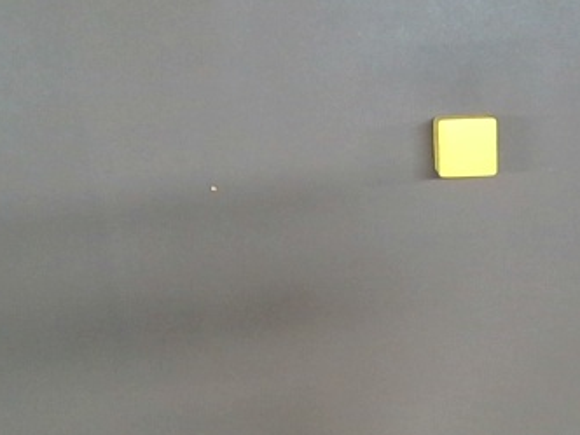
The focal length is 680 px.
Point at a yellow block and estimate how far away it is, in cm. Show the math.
Position in the image: (463, 137)
Opposite edges: (434, 146), (497, 146)
Size in the image = 497 − 434 = 63 px
Real size ≈ 5.3 cm
Depth = focal length × real size ÷ size in the image = 680 × 5.3 ÷ 63 = 57.2 cm
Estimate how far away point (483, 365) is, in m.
0.670
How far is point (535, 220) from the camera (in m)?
0.636
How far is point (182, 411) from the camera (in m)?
0.680
